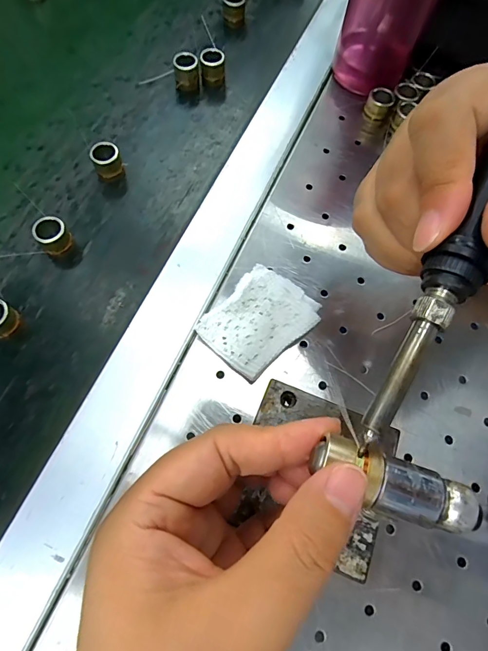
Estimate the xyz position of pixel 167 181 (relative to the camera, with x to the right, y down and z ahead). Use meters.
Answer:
(-0.057, -0.106, 0.287)

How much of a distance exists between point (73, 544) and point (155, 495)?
23.8cm

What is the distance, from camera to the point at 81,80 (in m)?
0.323

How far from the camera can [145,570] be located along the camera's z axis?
11.2 cm

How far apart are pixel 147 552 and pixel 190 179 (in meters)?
0.246

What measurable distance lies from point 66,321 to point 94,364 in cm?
3.4

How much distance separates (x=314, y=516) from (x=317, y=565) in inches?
0.47

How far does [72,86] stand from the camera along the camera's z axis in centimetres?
31.9

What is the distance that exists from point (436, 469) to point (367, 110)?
263 mm

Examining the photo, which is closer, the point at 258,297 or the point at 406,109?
the point at 258,297

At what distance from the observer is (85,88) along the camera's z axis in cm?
32.0

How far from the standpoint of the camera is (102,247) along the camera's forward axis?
0.266m

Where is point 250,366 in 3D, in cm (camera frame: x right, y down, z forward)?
(0.4, 2.4, 22.6)

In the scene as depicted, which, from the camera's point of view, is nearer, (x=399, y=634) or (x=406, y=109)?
(x=399, y=634)

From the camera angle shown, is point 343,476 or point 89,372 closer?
point 343,476

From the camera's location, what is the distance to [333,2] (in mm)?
343

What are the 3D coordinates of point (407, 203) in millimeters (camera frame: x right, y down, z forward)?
(61, -45, 144)

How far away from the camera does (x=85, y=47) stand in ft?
1.116

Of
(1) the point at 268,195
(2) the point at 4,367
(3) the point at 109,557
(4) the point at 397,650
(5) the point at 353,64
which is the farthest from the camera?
(5) the point at 353,64

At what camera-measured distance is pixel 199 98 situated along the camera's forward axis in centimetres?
31.9

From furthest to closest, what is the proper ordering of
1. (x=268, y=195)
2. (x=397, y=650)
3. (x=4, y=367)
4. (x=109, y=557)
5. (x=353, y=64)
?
1. (x=353, y=64)
2. (x=268, y=195)
3. (x=4, y=367)
4. (x=397, y=650)
5. (x=109, y=557)

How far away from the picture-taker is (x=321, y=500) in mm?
114

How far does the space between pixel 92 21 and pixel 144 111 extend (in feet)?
0.453
